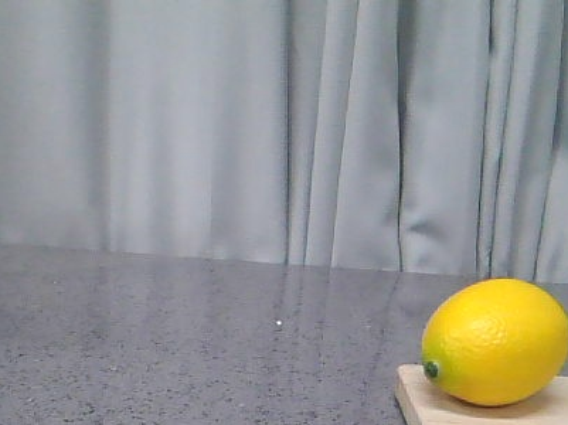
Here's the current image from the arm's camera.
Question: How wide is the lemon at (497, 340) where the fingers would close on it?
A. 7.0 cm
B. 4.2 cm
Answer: A.

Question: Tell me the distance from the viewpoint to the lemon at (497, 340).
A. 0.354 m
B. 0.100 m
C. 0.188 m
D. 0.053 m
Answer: A.

